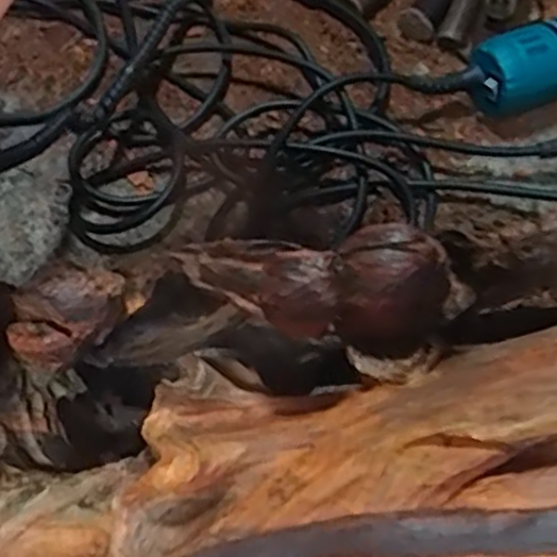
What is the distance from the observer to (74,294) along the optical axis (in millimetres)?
211

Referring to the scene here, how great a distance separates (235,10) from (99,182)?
20.2 centimetres

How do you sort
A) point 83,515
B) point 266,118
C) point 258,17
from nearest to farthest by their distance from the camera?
point 83,515 < point 266,118 < point 258,17

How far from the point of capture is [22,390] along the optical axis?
0.25m

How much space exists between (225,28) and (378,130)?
0.16 metres

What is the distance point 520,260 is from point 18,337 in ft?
0.45

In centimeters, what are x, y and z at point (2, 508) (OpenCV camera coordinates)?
(-7.7, 6.4, 21.2)

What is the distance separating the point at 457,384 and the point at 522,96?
36.8cm

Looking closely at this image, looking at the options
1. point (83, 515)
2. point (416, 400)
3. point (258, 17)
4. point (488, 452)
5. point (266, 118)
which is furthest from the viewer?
point (258, 17)

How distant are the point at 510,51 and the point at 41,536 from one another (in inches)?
16.54

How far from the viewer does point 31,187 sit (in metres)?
0.51

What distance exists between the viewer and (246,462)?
18.5cm

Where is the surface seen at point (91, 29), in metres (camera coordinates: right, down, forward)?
(-0.142, -0.190, 0.586)

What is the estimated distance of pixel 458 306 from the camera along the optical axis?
0.21 metres

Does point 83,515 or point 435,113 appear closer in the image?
point 83,515

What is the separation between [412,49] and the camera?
0.58 m

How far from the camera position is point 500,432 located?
16.1 cm

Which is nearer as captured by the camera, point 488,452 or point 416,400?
point 488,452

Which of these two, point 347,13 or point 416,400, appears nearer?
point 416,400

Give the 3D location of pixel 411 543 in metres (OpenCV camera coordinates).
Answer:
(0.022, 0.045, 0.129)

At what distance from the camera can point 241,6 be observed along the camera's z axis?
1.999ft

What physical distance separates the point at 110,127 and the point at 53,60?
0.09 m

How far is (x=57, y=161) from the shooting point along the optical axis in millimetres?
521
